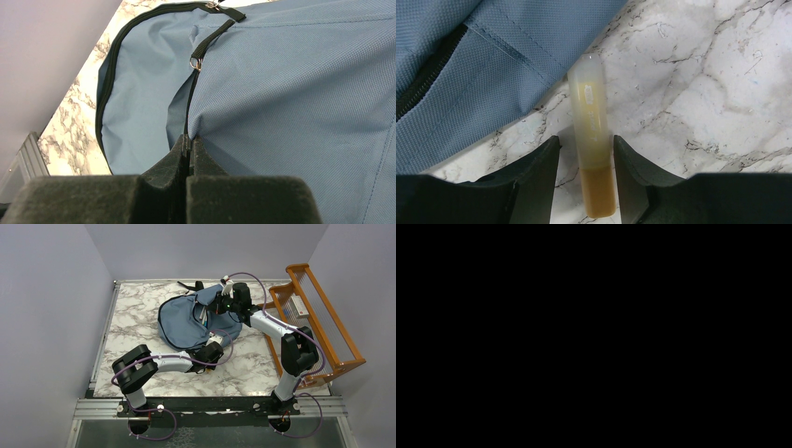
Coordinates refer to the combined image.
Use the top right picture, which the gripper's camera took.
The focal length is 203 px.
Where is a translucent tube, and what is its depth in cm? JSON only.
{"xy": [589, 107], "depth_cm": 13.9}
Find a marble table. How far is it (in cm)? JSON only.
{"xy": [699, 93], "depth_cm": 15.6}
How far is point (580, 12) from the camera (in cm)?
10.5
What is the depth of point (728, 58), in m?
0.153
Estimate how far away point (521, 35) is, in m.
0.101
